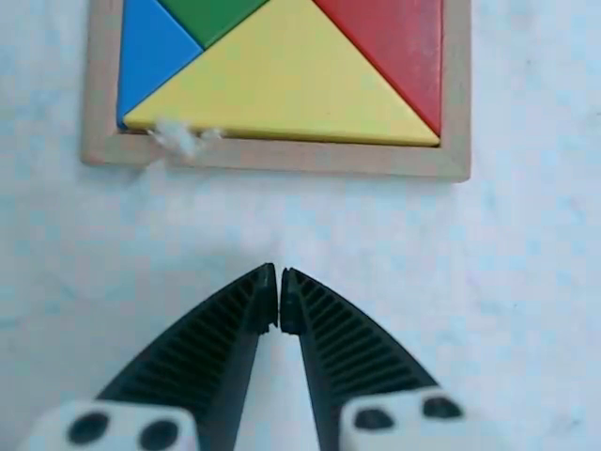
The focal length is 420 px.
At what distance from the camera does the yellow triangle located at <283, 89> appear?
138 mm
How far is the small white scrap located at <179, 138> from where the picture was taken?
135 mm
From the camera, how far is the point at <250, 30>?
137 mm
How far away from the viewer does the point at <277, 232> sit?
142 mm
